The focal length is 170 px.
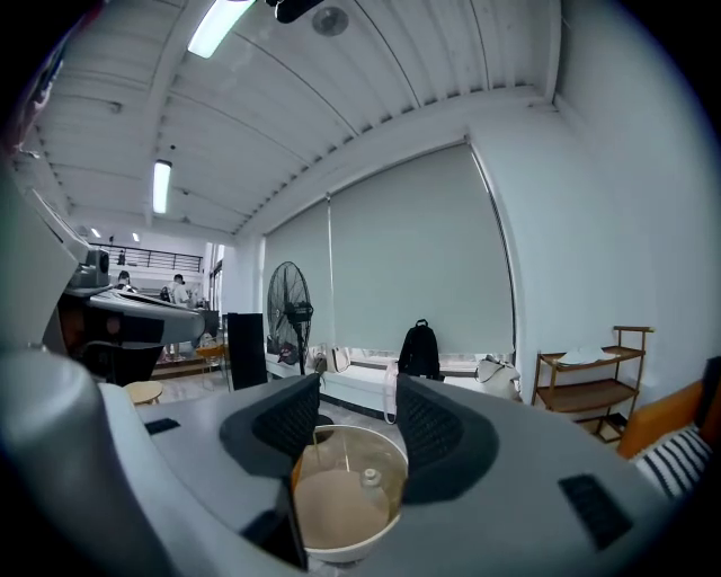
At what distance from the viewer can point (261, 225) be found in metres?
2.528

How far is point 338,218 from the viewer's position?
1.840 m

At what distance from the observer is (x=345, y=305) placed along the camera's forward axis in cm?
172.3

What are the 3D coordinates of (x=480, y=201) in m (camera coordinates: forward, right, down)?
(1.087, 0.948, -0.721)

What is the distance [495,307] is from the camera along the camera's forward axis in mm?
1032

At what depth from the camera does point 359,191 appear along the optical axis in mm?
1704

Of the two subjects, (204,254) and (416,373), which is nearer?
(416,373)

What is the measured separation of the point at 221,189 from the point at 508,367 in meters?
3.545

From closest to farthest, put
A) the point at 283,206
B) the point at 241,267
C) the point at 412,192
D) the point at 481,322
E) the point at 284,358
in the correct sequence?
the point at 481,322 → the point at 412,192 → the point at 284,358 → the point at 283,206 → the point at 241,267

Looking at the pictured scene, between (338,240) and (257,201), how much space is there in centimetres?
164.3

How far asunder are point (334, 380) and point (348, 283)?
0.975 meters

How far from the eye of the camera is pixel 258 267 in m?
2.624

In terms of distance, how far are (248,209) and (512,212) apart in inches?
131.16

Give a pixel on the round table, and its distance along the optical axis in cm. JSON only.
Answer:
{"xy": [392, 447], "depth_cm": 52.9}

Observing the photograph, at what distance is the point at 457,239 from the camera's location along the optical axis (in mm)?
1187

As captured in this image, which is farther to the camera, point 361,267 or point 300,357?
point 361,267

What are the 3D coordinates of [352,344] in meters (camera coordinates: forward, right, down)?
(1.658, -0.088, 0.525)

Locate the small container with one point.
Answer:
(368, 477)

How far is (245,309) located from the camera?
104.63 inches
